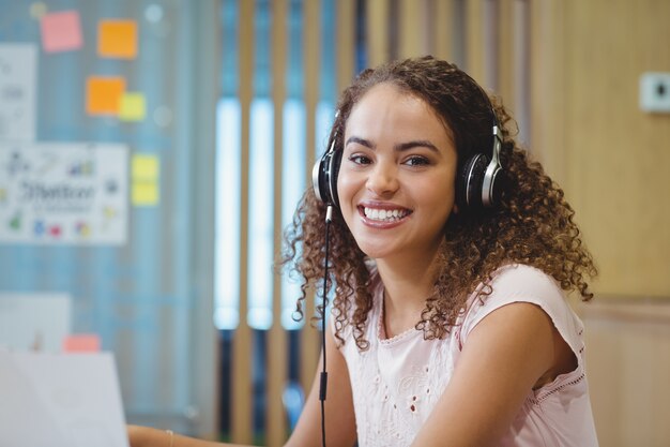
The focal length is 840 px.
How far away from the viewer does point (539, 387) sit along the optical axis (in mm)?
1217

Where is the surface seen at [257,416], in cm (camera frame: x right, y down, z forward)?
(-36, 89, 389)

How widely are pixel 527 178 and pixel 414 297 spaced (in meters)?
0.26

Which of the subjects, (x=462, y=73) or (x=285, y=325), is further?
(x=285, y=325)

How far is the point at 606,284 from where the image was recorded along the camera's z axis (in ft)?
9.48

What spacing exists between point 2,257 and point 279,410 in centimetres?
112

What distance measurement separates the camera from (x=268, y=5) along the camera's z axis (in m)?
3.15

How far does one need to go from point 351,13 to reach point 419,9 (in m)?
0.25

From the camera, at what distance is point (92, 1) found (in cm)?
299

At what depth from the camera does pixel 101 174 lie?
2975 millimetres

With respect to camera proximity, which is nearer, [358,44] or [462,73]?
[462,73]

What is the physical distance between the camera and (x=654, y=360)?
2242 mm

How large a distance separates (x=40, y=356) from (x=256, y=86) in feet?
7.72

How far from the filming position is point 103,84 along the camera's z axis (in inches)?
118

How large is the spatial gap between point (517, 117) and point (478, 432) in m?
2.25

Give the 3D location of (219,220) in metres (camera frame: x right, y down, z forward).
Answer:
(-0.42, -0.01, 3.04)

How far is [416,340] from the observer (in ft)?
4.32

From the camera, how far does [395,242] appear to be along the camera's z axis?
1271 millimetres

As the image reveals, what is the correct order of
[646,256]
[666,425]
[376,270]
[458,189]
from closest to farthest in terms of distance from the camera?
[458,189], [376,270], [666,425], [646,256]

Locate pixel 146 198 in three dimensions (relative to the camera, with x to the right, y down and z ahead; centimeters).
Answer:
(-68, -9, 300)

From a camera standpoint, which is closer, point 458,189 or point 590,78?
point 458,189

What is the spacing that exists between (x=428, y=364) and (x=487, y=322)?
18 centimetres

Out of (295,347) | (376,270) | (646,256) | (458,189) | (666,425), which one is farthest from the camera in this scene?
(295,347)
